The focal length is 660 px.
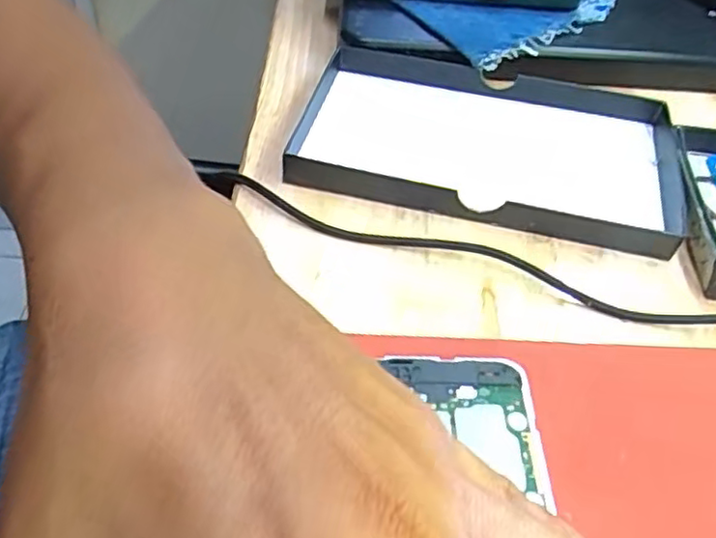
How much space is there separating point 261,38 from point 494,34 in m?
0.741

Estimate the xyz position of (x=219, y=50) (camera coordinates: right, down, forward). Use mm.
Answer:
(-234, -370, 1107)

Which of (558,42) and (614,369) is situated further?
(558,42)

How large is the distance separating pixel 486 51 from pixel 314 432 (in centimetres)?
27.5

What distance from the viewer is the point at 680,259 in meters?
0.281

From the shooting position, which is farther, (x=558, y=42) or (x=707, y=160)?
(x=558, y=42)

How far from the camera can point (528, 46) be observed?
1.182 ft

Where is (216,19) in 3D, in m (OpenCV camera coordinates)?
(-0.229, -0.405, 1.061)

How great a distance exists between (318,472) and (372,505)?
0.037ft

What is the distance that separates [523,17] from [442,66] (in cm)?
6.4

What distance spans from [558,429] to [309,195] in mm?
148

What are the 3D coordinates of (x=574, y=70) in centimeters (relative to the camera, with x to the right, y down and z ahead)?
(11.8, -10.8, 35.9)

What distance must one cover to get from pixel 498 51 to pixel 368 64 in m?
0.069

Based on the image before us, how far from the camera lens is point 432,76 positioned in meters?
0.351

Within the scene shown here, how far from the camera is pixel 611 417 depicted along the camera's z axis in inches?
8.82

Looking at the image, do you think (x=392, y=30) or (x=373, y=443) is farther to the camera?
(x=392, y=30)

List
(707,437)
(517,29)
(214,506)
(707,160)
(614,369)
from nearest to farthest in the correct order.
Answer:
(214,506) → (707,437) → (614,369) → (707,160) → (517,29)

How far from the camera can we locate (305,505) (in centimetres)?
11.1

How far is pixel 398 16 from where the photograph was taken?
377 mm

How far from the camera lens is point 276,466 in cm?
11.5

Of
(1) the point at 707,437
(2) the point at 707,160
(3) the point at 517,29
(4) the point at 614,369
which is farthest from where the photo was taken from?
(3) the point at 517,29

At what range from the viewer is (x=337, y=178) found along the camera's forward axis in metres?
0.296

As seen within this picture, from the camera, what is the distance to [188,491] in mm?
112
